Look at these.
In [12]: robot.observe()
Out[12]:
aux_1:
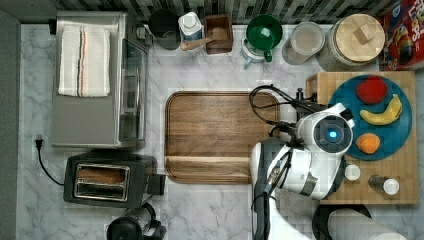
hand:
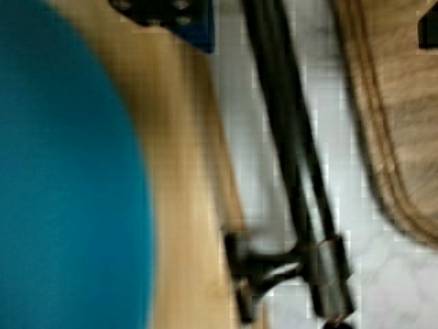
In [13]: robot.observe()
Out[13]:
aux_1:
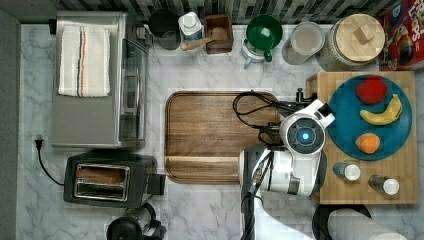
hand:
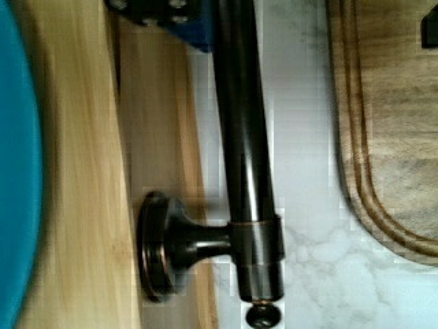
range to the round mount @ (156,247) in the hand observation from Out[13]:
184 millimeters
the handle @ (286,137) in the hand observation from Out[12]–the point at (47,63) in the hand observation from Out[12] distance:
110 millimeters
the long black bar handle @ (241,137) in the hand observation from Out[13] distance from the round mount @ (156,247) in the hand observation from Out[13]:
60 millimeters
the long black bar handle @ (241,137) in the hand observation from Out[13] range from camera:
187 millimeters
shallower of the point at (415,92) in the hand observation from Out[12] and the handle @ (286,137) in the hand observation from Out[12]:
The handle @ (286,137) in the hand observation from Out[12]
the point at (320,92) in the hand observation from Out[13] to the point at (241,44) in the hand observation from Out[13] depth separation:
80 millimeters
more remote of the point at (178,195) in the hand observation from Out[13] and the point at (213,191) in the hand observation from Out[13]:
The point at (213,191) in the hand observation from Out[13]
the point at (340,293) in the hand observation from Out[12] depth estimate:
199 millimeters
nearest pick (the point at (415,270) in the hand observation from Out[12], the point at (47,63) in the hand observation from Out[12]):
The point at (47,63) in the hand observation from Out[12]
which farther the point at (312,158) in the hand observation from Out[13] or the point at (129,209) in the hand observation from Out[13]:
The point at (312,158) in the hand observation from Out[13]
